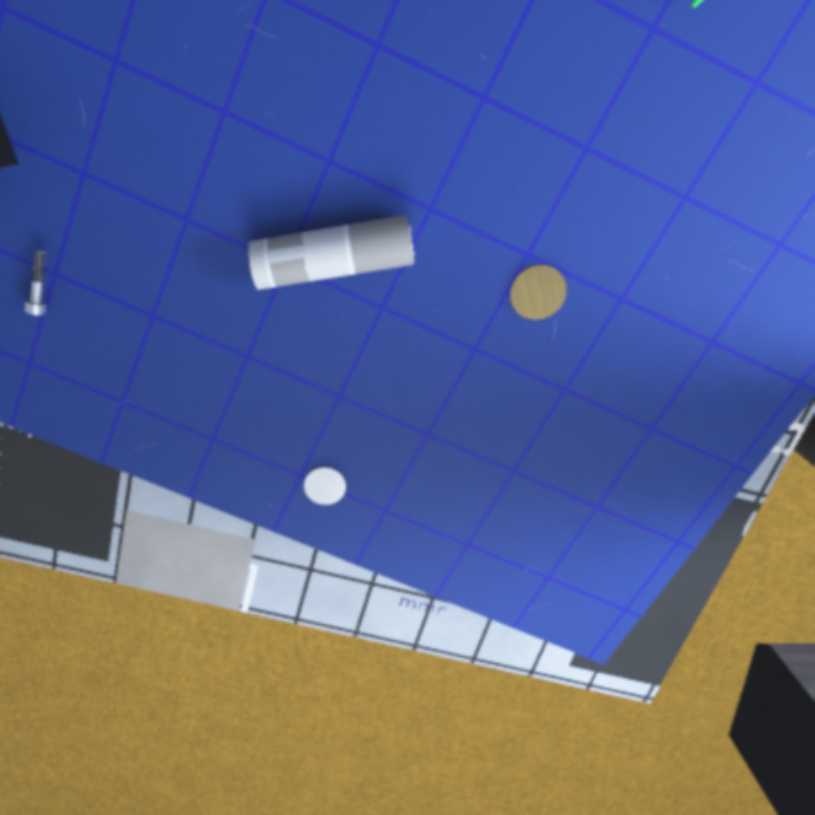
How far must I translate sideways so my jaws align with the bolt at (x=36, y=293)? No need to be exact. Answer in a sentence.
In the left-right direction, the bolt at (x=36, y=293) is displaced from the claw by 14 centimetres to the left.
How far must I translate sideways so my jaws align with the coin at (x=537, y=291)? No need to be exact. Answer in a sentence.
In the left-right direction, the coin at (x=537, y=291) is displaced from the claw by 9 centimetres to the right.
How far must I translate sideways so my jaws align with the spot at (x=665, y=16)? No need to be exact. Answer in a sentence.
In the left-right direction, the spot at (x=665, y=16) is displaced from the claw by 13 centimetres to the right.
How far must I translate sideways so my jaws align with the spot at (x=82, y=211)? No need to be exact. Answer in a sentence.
In the left-right direction, the spot at (x=82, y=211) is displaced from the claw by 11 centimetres to the left.
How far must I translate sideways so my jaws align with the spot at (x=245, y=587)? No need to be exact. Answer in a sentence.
In the left-right direction, the spot at (x=245, y=587) is displaced from the claw by 5 centimetres to the left.
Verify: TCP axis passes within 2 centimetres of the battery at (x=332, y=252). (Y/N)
Y
